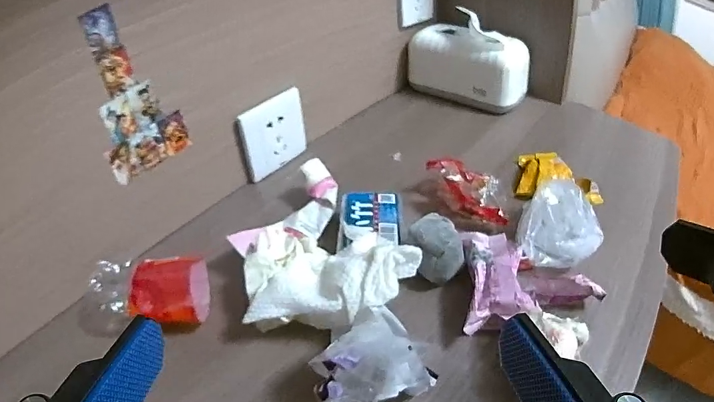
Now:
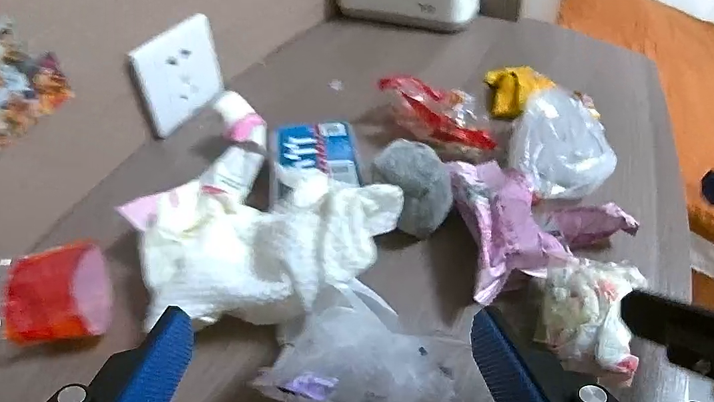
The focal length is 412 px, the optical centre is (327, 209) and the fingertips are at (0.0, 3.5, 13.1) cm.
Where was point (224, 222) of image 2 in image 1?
[303, 257]
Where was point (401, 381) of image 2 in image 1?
[397, 366]
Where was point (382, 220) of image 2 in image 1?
[407, 268]
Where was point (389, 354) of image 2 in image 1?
[392, 348]
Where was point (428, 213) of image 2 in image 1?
[442, 268]
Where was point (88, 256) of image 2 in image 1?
[195, 266]
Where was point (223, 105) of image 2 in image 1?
[308, 168]
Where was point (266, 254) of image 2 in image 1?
[329, 282]
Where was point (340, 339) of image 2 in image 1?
[365, 337]
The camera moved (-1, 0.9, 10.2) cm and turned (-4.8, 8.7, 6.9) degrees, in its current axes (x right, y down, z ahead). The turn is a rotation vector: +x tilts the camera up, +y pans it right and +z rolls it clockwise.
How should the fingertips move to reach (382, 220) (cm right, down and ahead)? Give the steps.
Match in image 1: (407, 268)
Lens distortion: small
With the camera's turn undone = (407, 268) rotated by (4.8, -8.7, -6.9) degrees = (347, 226)
Shift in x = 347 - 382 = -35 px
Pixels from centre = 347 - 327 = 20 px
Depth = (focal length * move right - pixels from centre * move ahead) / shift = (412 * (-1) - 20 * 10.2) / (-35) = (-412 - 204) / (-35) = -616 / (-35) = 17.6 cm
Right of the camera = (x - centre x) * depth / focal length = (382 - 327) * 17.6 / 412 = 2.3 cm
Down from the camera = (y - centre y) * depth / focal length = (220 - 209) * 17.6 / 412 = 0.5 cm
Offset = (right, down, depth) - fingertips = (2.3, 0.5, 17.6) - (0.0, 3.5, 13.1) = (2.3, -3.0, 4.5) cm
Between the fingers? no
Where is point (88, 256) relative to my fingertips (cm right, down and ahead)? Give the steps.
Match in image 1: (195, 266)
Lens distortion: too large to triangulate
Depth by eye: about 22.1 cm
Right of the camera: about -14.7 cm
Down from the camera: about 2.8 cm
Offset = (right, down, depth) - fingertips = (-14.7, 2.8, 22.1) - (0.0, 3.5, 13.1) = (-14.7, -0.7, 9.0) cm
Between the fingers? no
